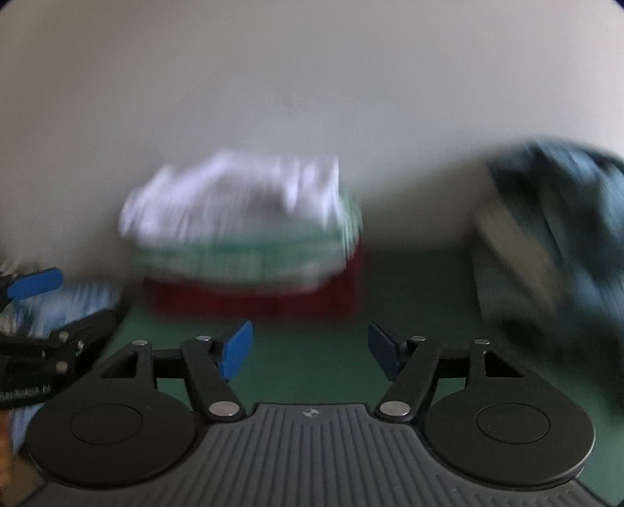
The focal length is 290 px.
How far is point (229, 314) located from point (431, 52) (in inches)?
15.18

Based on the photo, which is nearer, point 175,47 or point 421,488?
point 421,488

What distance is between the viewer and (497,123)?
0.931 ft

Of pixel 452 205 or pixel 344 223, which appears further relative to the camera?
pixel 452 205

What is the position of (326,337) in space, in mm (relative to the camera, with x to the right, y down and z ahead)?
(13, 90, 306)

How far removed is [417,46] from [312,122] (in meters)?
0.16

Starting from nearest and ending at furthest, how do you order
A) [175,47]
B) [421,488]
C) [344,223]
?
[421,488] → [344,223] → [175,47]

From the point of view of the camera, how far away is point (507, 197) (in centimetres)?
32.9

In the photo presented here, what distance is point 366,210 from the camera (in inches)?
15.10

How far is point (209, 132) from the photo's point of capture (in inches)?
13.60

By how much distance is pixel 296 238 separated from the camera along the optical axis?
0.25 m

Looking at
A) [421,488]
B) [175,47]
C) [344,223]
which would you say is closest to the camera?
[421,488]

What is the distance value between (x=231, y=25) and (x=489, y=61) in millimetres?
313

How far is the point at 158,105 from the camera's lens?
326 mm

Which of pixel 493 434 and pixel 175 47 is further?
pixel 175 47

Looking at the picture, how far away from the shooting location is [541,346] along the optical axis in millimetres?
228

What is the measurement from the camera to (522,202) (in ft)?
0.99

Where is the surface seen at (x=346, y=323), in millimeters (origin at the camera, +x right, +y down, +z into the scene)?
(35, 76, 315)

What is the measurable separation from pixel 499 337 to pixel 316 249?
21.7 centimetres

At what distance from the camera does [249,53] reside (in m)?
0.28

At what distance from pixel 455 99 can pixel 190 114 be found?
13.39 inches

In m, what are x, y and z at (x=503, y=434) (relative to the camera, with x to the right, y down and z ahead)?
(0.037, 0.036, 0.040)

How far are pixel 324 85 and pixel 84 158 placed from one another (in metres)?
0.44
